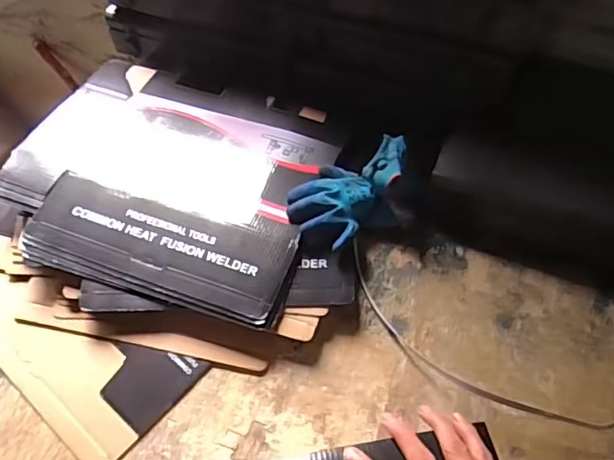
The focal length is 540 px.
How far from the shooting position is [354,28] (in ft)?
2.52

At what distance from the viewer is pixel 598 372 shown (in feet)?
2.13

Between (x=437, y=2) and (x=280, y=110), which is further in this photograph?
(x=280, y=110)

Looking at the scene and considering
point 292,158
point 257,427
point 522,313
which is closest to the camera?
point 257,427

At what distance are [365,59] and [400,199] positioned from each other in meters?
0.21

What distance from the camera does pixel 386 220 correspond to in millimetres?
778

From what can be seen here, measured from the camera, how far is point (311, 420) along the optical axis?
63.4cm

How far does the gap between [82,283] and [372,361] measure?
1.236ft

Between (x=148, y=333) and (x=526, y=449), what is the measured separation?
1.548 ft

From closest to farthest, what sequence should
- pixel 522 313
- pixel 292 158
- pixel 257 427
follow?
pixel 257 427
pixel 522 313
pixel 292 158

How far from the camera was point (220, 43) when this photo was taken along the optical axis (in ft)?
2.79

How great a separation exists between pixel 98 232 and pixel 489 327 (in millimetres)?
520

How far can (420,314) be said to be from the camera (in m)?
0.70

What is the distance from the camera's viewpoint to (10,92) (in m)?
1.49

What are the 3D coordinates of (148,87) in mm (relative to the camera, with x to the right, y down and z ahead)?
(-250, -226, 865)

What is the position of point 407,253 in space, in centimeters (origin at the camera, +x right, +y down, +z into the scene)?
(14.1, 3.3, 75.4)

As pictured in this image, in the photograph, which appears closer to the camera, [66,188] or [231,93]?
[66,188]

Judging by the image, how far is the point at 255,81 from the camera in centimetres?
84.4

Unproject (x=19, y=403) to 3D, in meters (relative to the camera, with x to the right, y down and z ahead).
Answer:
(-0.340, 0.206, 0.652)

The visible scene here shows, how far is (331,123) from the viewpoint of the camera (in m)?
0.82

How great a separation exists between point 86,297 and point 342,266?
323 millimetres

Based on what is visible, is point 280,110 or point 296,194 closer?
point 296,194

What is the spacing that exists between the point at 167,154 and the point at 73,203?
0.473ft
